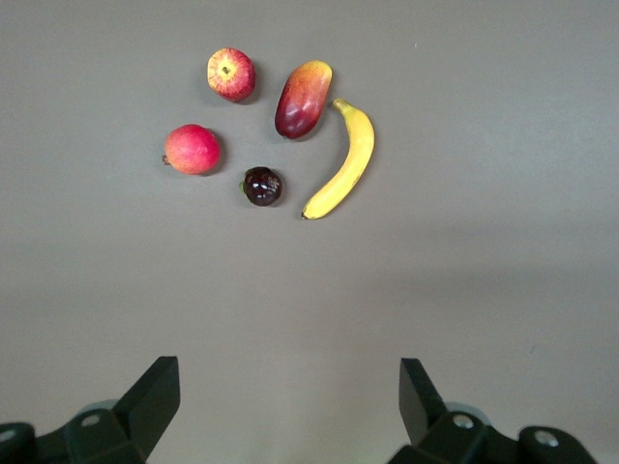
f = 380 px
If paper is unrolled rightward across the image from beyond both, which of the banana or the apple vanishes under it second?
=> the banana
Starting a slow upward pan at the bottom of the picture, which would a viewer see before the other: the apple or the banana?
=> the banana
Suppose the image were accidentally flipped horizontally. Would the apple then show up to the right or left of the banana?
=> right
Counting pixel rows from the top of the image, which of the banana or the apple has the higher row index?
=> the banana
